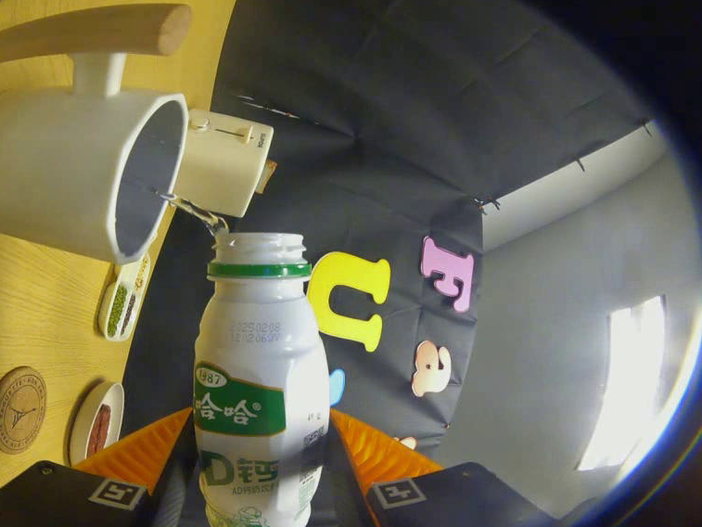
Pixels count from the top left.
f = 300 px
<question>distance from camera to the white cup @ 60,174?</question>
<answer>Looks like 64 mm.</answer>
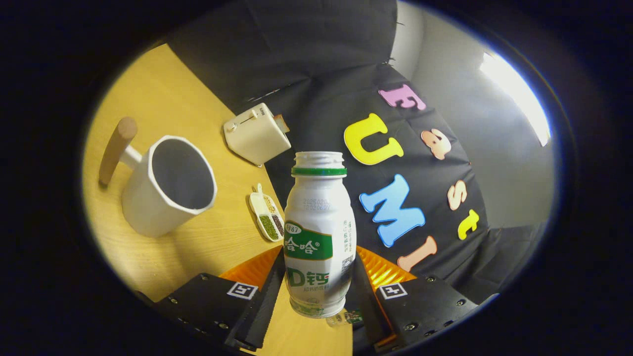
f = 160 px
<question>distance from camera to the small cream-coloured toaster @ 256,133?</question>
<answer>Looks like 483 mm.</answer>
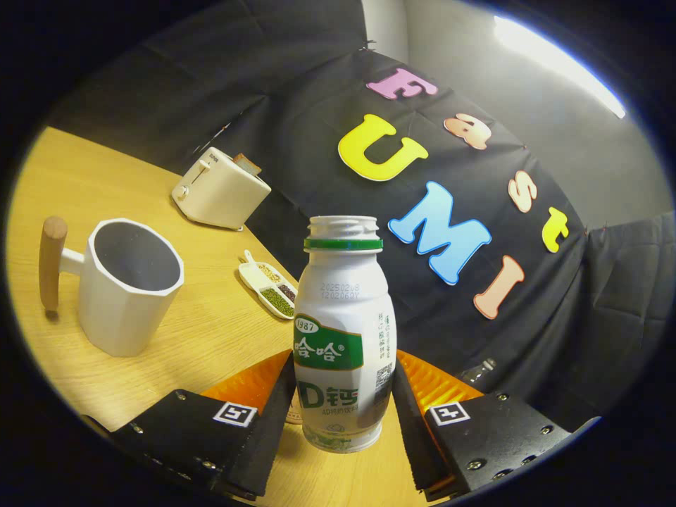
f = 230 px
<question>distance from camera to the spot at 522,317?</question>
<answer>Looks like 744 mm.</answer>
